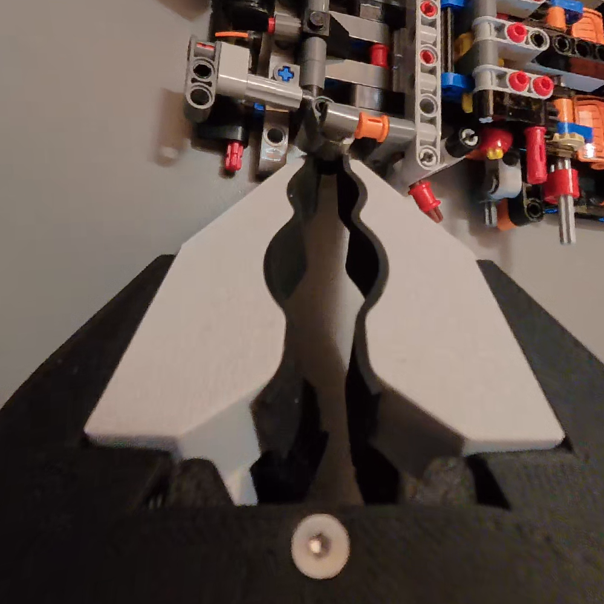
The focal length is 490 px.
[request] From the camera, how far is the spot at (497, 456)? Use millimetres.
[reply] about 66 mm
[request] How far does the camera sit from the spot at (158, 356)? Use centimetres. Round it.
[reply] about 8 cm
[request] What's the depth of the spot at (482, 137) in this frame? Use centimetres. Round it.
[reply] about 14 cm
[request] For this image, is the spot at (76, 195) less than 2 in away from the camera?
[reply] no
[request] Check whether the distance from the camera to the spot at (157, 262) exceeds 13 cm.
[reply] no
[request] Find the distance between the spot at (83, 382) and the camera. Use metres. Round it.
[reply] about 0.08 m
